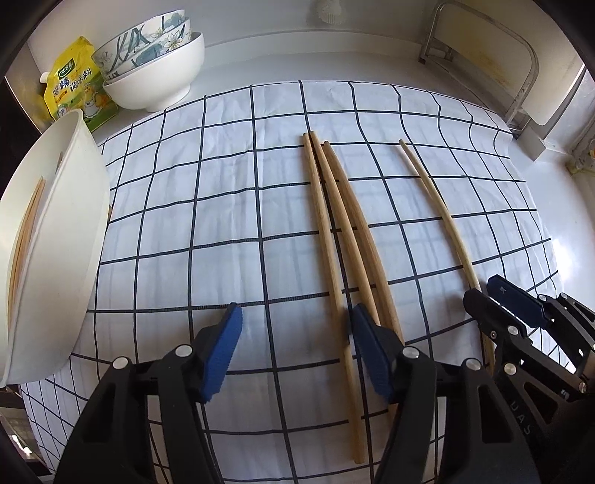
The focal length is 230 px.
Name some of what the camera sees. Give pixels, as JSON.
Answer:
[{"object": "white bin", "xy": [56, 238]}]

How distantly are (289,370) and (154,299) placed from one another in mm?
96

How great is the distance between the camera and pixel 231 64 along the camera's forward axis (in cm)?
24.8

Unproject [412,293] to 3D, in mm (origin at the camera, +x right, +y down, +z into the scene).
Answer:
(71, 27, 127)

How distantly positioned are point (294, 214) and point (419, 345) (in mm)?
115

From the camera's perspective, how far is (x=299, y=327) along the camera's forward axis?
12.2cm

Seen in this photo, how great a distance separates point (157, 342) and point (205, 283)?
5.2cm

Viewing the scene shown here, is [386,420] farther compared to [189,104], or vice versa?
[189,104]

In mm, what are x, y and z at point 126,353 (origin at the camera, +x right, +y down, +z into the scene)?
(-117, 70, 111)

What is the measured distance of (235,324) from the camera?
0.105m

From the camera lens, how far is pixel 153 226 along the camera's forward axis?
14.5 cm

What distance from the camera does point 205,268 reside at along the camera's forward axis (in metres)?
0.133

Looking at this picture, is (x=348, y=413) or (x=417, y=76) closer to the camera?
(x=348, y=413)

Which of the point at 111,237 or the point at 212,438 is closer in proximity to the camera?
the point at 212,438

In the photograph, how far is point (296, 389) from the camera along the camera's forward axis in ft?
0.356

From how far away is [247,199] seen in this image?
0.493ft

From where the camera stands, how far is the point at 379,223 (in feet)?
0.474

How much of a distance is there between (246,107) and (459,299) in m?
0.233
